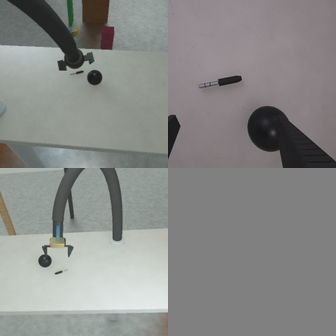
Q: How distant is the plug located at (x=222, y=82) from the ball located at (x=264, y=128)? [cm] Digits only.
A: 9.0
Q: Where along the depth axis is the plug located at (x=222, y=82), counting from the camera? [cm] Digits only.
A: 16.9
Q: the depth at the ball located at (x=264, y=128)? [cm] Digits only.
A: 14.8
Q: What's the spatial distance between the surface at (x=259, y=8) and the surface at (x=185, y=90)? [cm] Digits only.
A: 17.5
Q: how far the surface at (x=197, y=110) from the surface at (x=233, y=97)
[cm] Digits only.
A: 6.1
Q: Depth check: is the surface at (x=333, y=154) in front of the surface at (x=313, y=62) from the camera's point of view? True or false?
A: False.
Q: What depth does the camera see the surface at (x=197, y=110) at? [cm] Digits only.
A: 17.4
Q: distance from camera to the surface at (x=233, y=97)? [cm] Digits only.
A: 19.0
